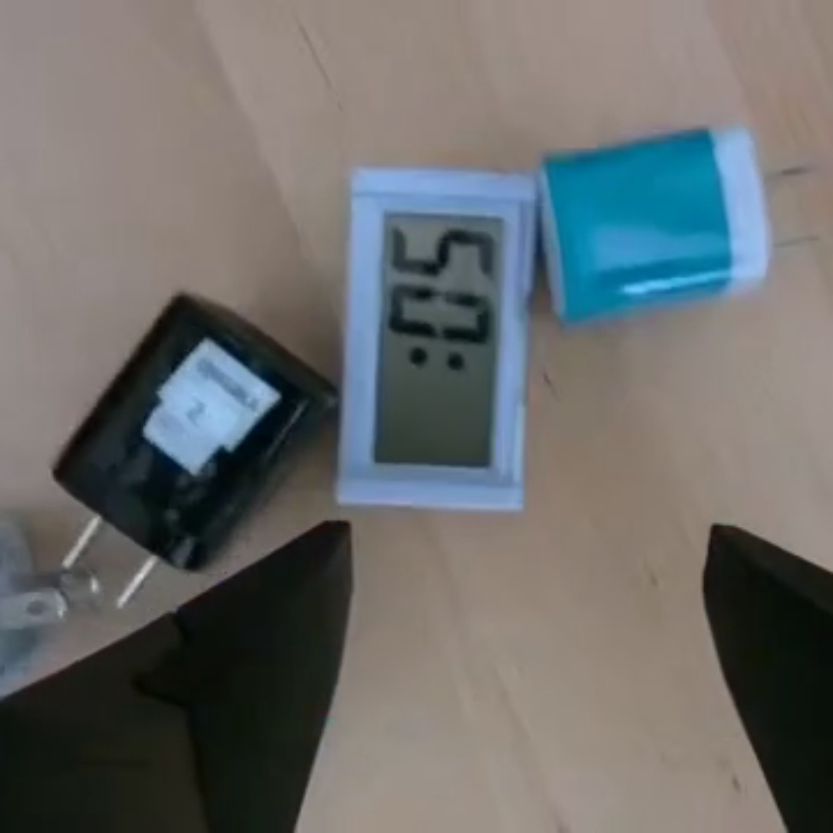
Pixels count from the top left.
[INFO] camera-to-white clock distance: 14.6 centimetres.
[INFO] the white clock estimated length: 6.6 centimetres.
[INFO] the white clock physical width: 3.5 centimetres.
